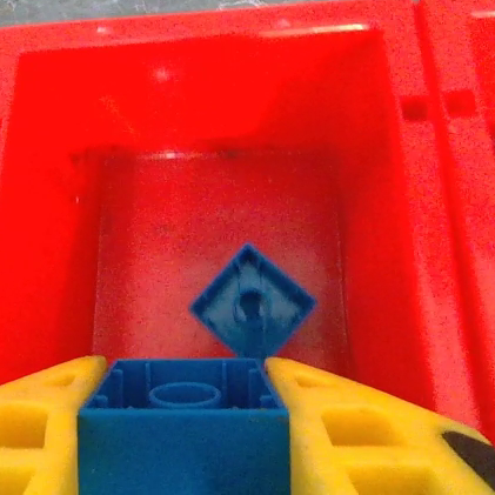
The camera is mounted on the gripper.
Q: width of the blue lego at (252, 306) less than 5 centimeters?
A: Yes.
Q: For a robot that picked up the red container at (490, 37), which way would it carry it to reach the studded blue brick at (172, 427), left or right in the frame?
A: Left.
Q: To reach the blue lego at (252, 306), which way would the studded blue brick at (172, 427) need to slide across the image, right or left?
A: Right.
